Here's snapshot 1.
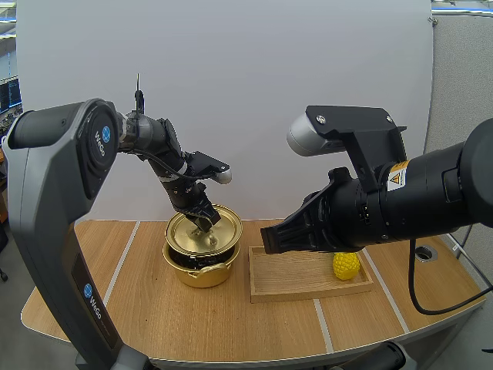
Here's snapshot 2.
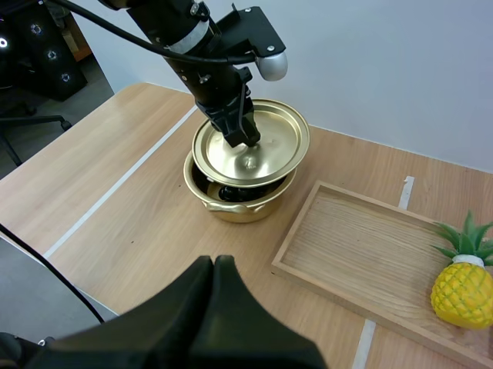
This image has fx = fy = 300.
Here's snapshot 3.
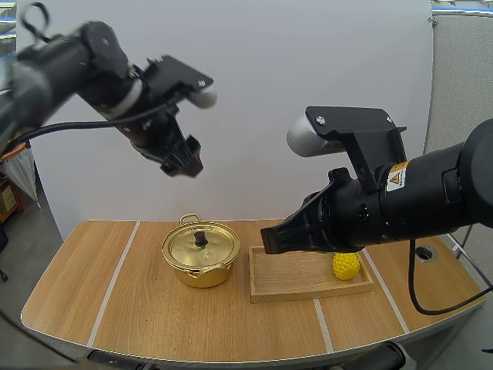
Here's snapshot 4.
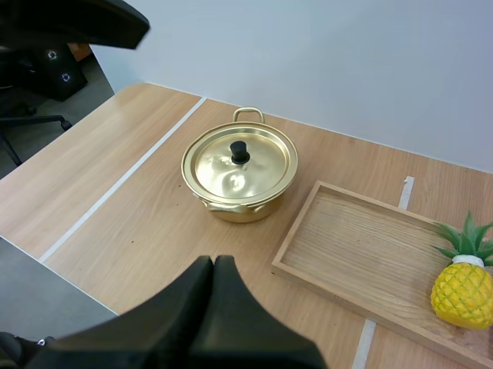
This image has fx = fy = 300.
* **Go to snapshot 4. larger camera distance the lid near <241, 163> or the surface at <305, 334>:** The lid near <241, 163>
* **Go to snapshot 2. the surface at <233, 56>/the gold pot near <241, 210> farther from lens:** The gold pot near <241, 210>
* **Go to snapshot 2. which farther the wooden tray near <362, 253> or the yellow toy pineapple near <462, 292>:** The wooden tray
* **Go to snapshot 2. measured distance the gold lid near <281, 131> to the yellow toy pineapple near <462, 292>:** 28.6 cm
